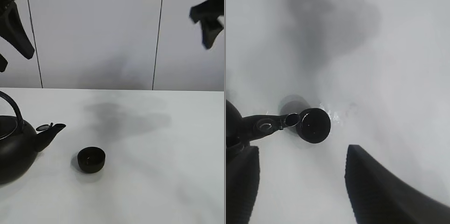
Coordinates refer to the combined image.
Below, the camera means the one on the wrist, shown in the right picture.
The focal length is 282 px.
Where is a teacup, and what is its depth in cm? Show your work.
Location: (314, 124)
Opposite edges: (308, 141), (319, 108)
Apparent size = √((319 - 308)² + (141 - 108)²) = 35 px
Physical size ≈ 4.4 cm
Distance from the camera = focal length · physical size / apparent size = 282 · 4.4 / 35 = 35.5 cm
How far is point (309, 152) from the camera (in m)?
0.380
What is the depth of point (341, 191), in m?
0.402
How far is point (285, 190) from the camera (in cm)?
36.2
